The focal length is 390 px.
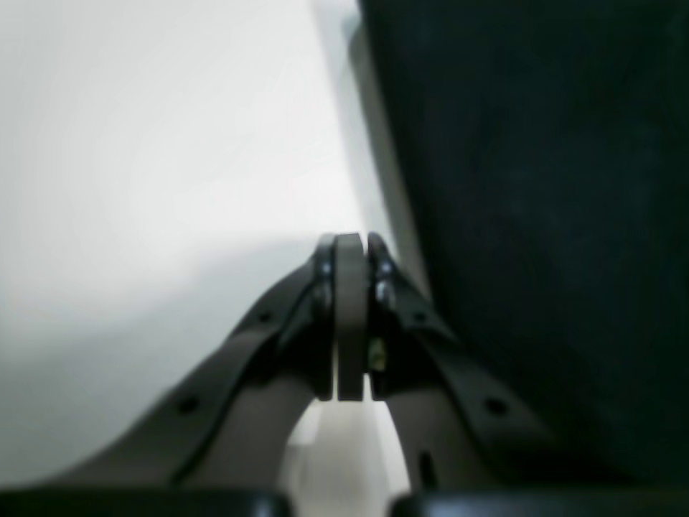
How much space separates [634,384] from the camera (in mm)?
142

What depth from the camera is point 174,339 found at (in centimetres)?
13.9

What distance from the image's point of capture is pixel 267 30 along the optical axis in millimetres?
149

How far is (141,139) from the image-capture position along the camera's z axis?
144mm

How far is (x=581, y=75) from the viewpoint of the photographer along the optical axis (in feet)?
0.488

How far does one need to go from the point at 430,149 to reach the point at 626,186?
0.076 m

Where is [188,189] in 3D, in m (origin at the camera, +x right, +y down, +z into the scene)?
(-0.057, -0.025, 0.143)

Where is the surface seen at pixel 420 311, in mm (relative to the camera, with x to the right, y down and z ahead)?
(17, 12, 88)

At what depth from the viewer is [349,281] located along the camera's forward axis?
3.94 inches

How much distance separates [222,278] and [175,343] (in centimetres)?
2.8

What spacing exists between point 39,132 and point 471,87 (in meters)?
0.162

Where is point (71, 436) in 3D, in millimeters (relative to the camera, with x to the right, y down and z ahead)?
(-97, 63, 137)

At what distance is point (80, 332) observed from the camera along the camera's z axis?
0.139 m

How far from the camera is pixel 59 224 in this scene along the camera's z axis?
14.2 cm

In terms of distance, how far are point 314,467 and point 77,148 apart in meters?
0.146

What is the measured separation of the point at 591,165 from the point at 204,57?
0.504ft

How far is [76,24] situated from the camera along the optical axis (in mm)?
149
